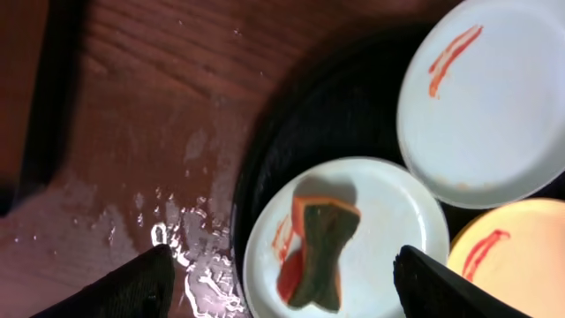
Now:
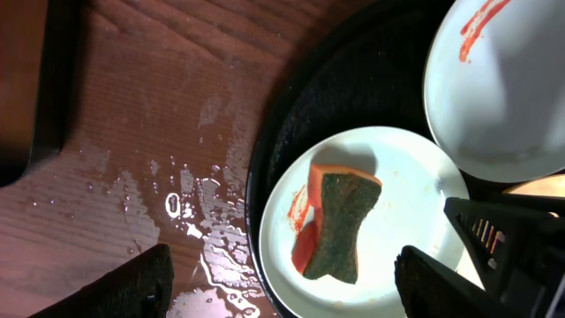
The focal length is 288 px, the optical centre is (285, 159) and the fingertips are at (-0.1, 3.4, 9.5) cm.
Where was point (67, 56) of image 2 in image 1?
[57, 97]
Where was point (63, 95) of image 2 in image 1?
[51, 134]
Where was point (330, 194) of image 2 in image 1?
[312, 224]
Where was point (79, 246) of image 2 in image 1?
[60, 282]
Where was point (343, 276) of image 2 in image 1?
[326, 306]
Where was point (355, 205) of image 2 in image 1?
[335, 235]
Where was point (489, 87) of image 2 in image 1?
[456, 122]
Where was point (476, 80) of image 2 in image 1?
[444, 115]
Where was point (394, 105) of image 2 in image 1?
[371, 138]
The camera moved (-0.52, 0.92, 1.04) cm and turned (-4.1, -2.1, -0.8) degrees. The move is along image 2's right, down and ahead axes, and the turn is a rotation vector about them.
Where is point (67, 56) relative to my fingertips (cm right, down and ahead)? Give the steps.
Match in image 1: (57, 97)
Lens distortion: small
Without the rotation = (57, 97) rotated by (4.1, 2.1, 0.8) degrees = (71, 74)
Shift in y = 74 - 56 = 18 px
Pixels from centre = 74 - 159 = -85 px
Depth = (focal length * move down - pixels from centre * move ahead) / shift = (288 * 0.92 - (-85) * 1.04) / 18 = (264.96 - (-88.4)) / 18 = 353.36 / 18 = 19.6 cm
Right of the camera: about -15.0 cm
Down from the camera: about -7.2 cm
From the fingertips = (right, down, depth) - fingertips = (-15.0, -7.2, 19.6) - (-0.1, 3.4, 9.5) = (-14.9, -10.6, 10.1) cm
Between the fingers? no
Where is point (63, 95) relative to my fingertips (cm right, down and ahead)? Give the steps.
Match in image 1: (51, 134)
Lens distortion: small
Without the rotation = (51, 134) rotated by (4.1, 2.1, 0.8) degrees = (67, 111)
Shift in y = 111 - 95 = 16 px
Pixels from centre = 111 - 159 = -48 px
Depth = (focal length * move down - pixels from centre * move ahead) / shift = (288 * 0.92 - (-48) * 1.04) / 16 = (264.96 - (-49.92)) / 16 = 314.88 / 16 = 19.7 cm
Right of the camera: about -15.4 cm
Down from the camera: about -4.4 cm
From the fingertips = (right, down, depth) - fingertips = (-15.4, -4.4, 19.7) - (-0.1, 3.4, 9.5) = (-15.3, -7.8, 10.2) cm
Between the fingers? no
